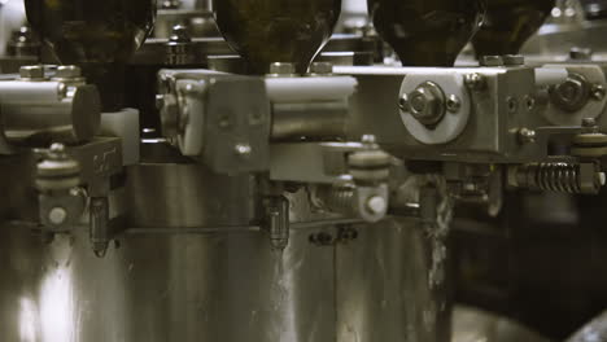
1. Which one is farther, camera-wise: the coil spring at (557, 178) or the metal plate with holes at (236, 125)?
coil spring
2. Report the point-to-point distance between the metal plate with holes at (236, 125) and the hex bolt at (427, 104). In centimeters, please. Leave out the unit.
12.2
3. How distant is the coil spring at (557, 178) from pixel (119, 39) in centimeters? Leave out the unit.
29.1
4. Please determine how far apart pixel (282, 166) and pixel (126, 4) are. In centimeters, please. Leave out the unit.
14.5
